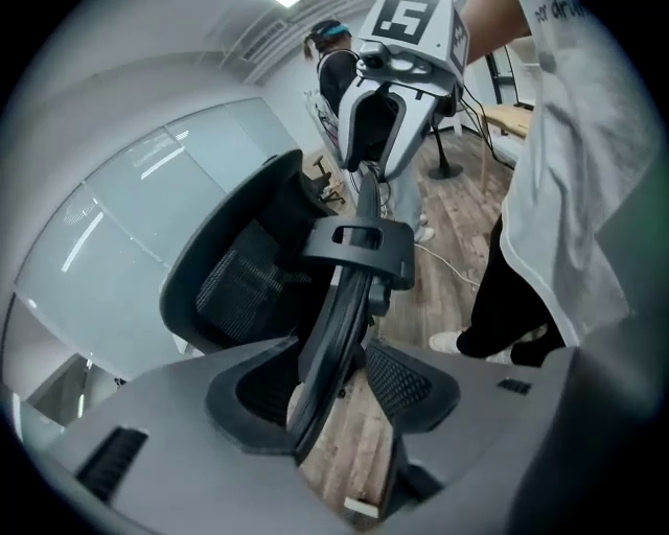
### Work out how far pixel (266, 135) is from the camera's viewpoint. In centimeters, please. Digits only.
211.6

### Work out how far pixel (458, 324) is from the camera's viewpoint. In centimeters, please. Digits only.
69.1

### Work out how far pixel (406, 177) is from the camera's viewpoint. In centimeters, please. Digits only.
77.0

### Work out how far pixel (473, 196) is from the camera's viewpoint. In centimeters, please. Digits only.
108.8

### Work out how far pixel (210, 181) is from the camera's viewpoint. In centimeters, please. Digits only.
141.3

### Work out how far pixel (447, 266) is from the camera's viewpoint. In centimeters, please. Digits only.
90.2

